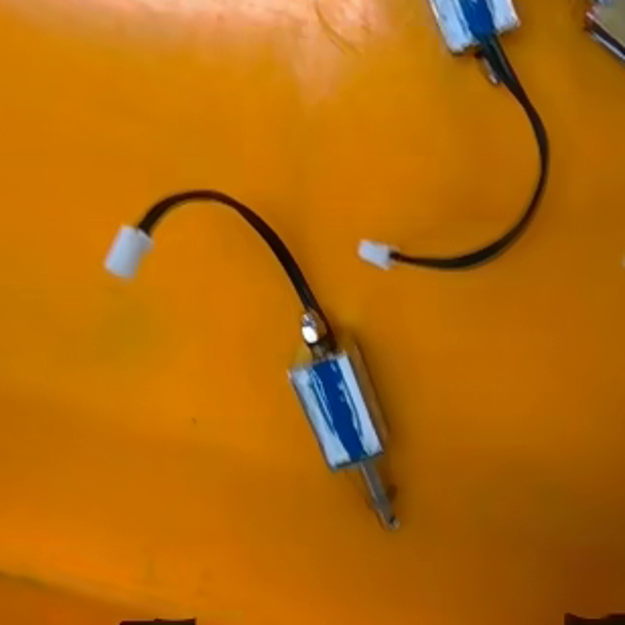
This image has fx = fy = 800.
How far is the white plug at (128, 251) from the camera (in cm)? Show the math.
Real size ~ 1.2 cm
Edge pixels: (117, 274), (139, 230)
Size in pixels = sqrt((139 - 117)**2 + (274 - 230)**2) = 49 px
Depth = focal length * real size / size in pixels = 800 * 1.2 / 49 = 19.6 cm
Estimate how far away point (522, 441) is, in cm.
20.2
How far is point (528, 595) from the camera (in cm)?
21.3
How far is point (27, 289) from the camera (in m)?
0.197
